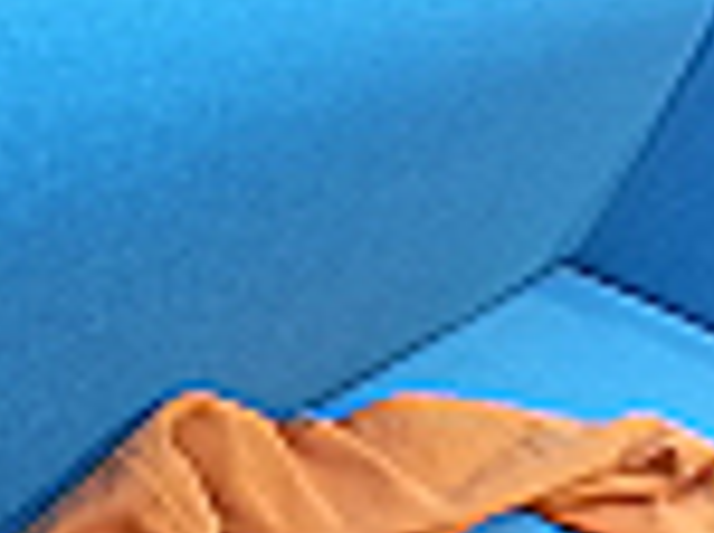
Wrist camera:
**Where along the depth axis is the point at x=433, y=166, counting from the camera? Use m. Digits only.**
0.560

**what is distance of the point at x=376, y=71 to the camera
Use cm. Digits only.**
46.4

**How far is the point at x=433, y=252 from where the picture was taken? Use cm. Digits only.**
64.1

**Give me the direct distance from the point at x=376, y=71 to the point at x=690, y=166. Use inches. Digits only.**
18.9

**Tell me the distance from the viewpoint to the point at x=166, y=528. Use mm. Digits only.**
436

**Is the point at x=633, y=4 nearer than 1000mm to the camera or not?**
yes

